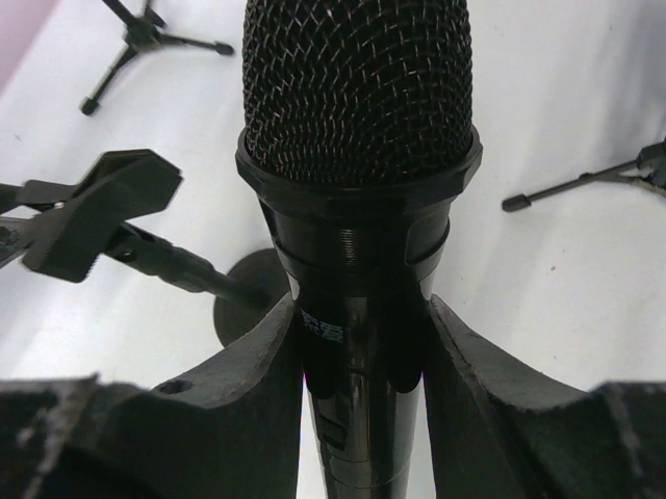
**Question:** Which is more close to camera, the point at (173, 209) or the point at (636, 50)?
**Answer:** The point at (636, 50).

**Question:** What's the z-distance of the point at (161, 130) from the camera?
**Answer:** 54.6 cm.

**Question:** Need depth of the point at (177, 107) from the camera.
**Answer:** 54.9 cm.

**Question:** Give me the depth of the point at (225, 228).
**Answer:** 46.7 cm.

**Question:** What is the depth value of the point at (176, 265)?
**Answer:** 28.6 cm.

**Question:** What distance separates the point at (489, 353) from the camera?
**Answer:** 9.0 cm.

